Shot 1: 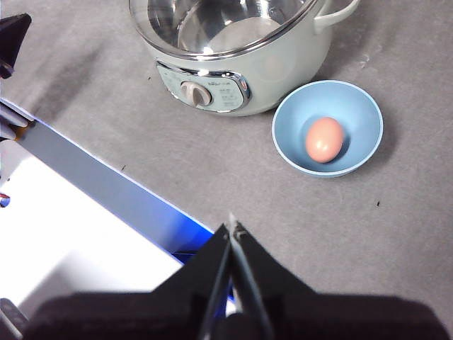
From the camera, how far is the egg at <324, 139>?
About 374 millimeters
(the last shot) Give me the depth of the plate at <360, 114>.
About 383 millimeters
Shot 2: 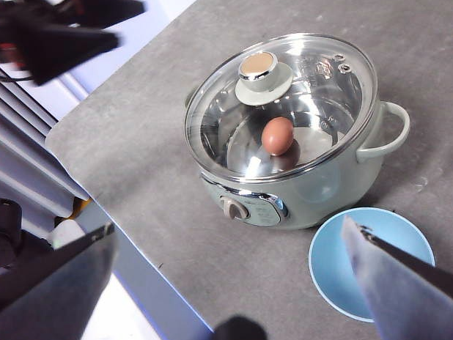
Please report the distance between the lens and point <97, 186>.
About 642 millimeters
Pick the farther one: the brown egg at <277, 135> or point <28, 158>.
Point <28, 158>
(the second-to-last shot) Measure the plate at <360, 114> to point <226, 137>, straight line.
About 175 millimeters
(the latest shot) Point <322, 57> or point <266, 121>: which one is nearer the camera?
Point <322, 57>
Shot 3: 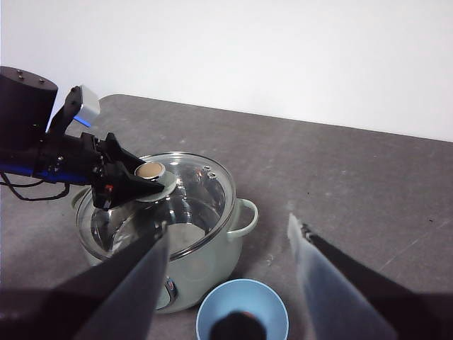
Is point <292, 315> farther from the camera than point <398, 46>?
No
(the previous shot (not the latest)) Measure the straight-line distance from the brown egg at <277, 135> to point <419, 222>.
About 199 millimeters
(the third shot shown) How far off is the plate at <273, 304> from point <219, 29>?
About 674 millimeters
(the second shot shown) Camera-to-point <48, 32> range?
About 270 millimeters
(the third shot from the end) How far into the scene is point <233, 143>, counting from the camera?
About 443 millimeters
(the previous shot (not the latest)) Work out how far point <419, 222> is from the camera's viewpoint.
About 390 millimeters
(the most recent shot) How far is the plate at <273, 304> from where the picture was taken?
About 442 millimeters
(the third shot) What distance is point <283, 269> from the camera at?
About 531 millimeters
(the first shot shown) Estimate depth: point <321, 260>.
About 362 millimeters
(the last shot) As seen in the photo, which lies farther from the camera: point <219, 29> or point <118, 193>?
Point <219, 29>
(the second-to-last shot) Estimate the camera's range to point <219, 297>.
About 429 millimeters
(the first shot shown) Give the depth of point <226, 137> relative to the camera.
About 449 millimeters
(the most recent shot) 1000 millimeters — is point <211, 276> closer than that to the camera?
Yes
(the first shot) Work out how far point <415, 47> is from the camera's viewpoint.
About 433 millimeters
